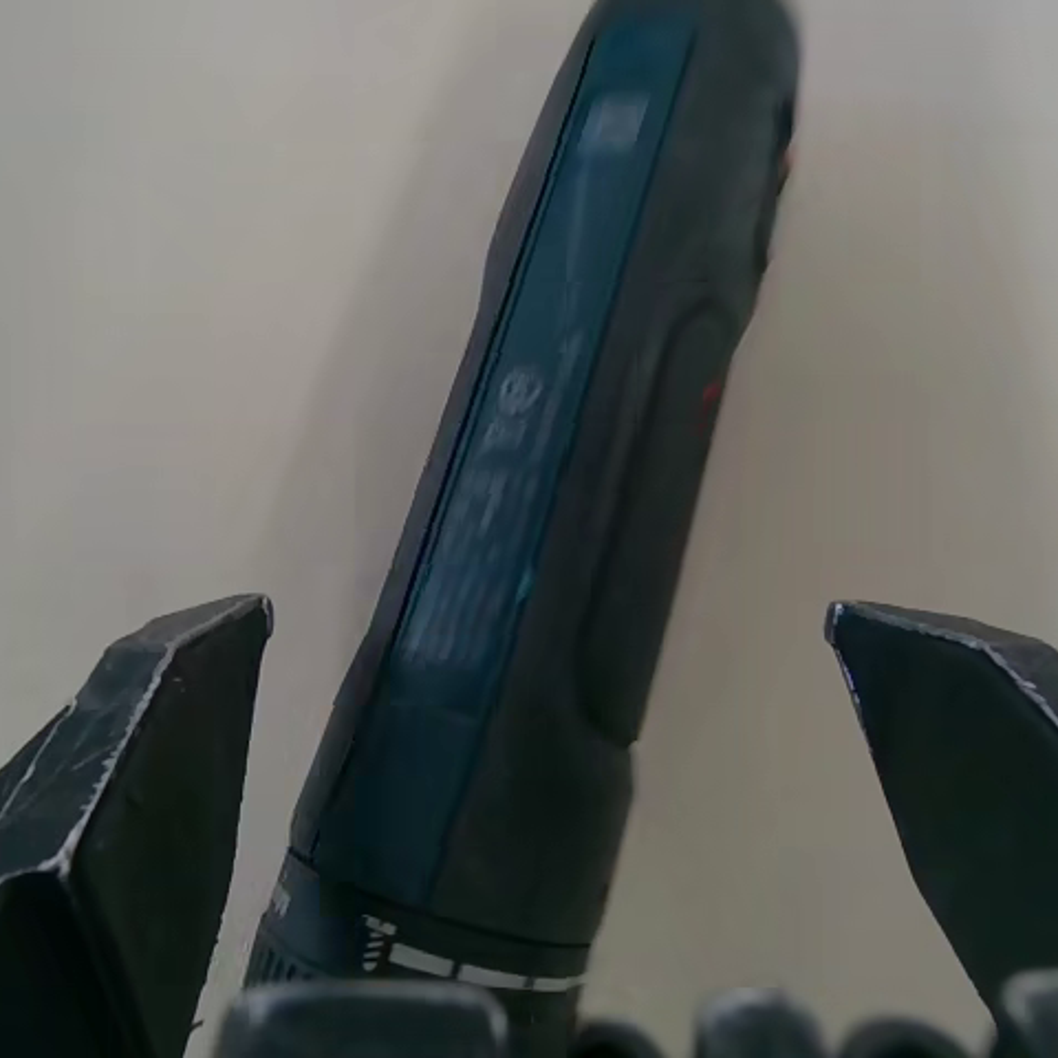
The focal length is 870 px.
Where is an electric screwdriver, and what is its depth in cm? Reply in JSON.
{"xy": [468, 787], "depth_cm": 8.4}
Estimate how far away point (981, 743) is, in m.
0.075
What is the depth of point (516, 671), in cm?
8.8
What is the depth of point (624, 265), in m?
0.099
